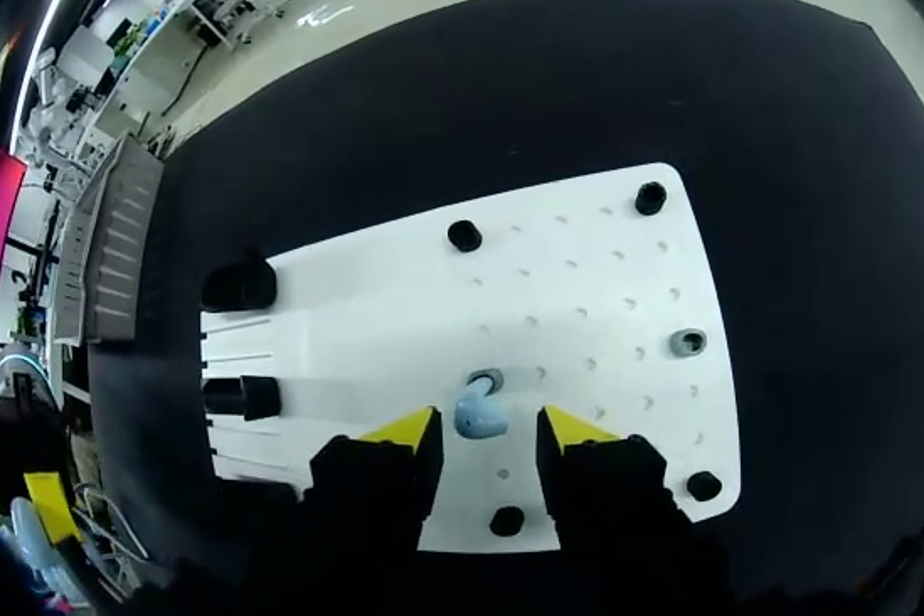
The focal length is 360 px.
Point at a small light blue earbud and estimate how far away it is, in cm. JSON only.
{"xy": [482, 411], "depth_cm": 10.8}
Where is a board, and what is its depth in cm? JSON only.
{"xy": [554, 270], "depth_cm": 14.6}
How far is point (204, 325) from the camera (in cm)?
18.0
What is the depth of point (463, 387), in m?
0.14
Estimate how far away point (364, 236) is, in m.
0.17
